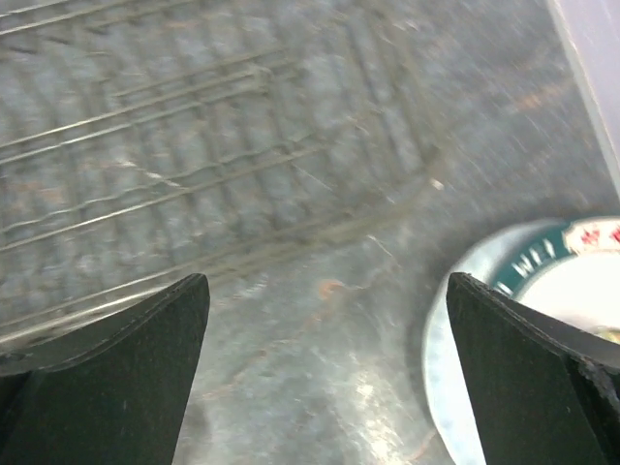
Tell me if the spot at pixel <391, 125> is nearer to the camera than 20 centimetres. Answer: No
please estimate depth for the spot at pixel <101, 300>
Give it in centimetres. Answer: Around 33 centimetres
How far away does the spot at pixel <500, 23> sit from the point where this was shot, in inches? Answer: Around 15 inches
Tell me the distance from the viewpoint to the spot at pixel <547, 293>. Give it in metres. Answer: Around 0.29 metres
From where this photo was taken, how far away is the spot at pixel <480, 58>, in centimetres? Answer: Around 36 centimetres
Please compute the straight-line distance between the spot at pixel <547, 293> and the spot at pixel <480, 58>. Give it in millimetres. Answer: Around 211 millimetres
